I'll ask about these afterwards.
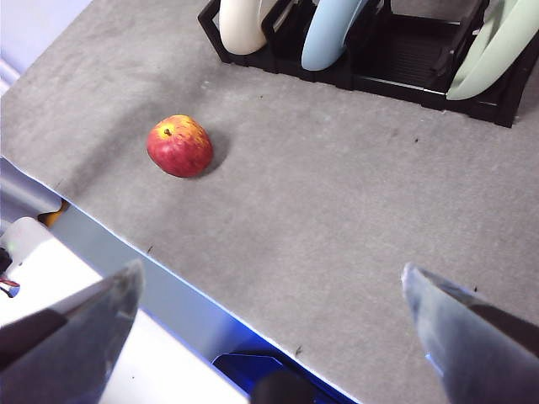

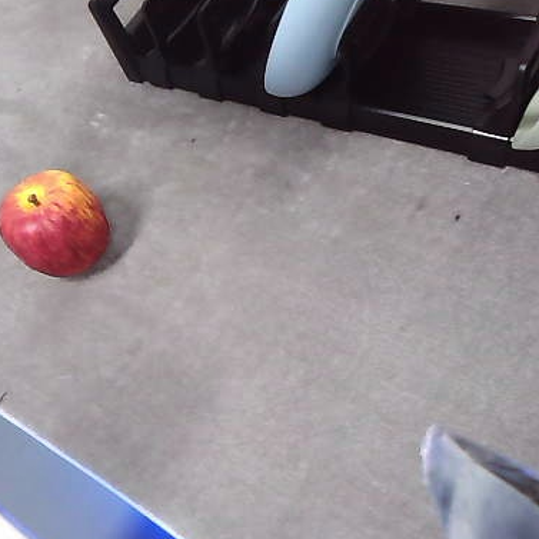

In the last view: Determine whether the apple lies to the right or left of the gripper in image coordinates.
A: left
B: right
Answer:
A
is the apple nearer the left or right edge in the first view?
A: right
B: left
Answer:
B
